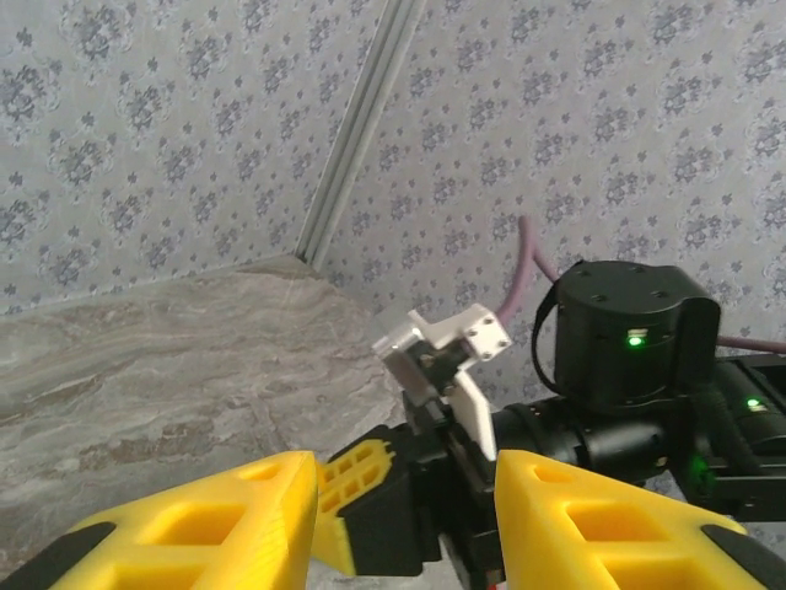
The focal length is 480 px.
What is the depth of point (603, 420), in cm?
25.0
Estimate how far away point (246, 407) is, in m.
0.53
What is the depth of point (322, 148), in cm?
80.9
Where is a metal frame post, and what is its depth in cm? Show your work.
Pixel: (357, 135)
Edges: (341, 123), (372, 135)
Size in pixels = √((372 − 341)² + (135 − 123)²) = 33 px
Physical size ≈ 5.6 cm
Depth = focal length × physical size / size in pixels = 480 × 5.6 / 33 = 81.5 cm
